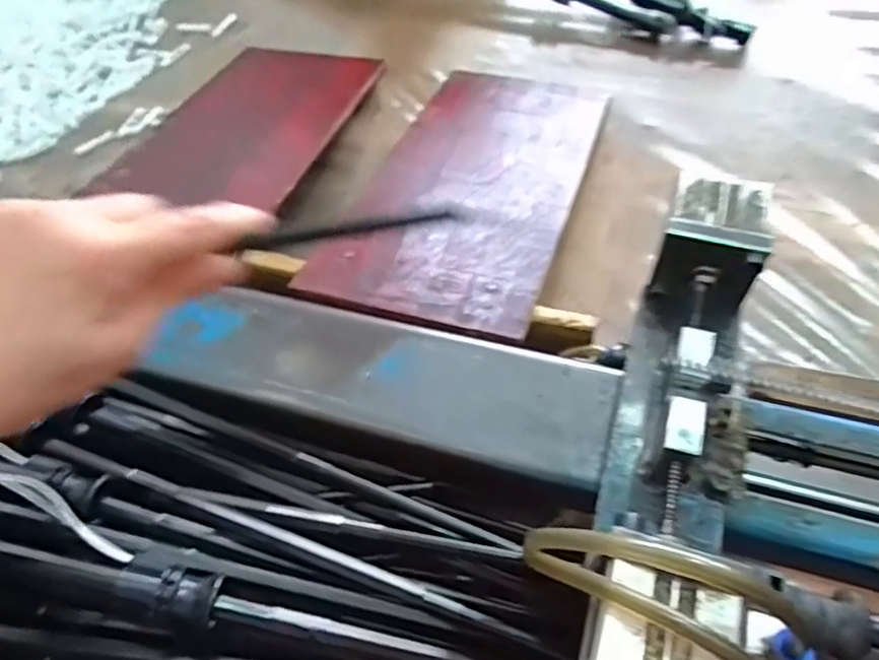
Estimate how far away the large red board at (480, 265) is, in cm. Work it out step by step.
Edges: (494, 74), (405, 316)
Real size ≈ 21.9 cm
Size in the image = √((494 - 405)² + (316 - 74)²) = 258 px
Focal length ≈ 640 px
Depth = focal length × real size / size in the image = 640 × 21.9 / 258 = 54.3 cm
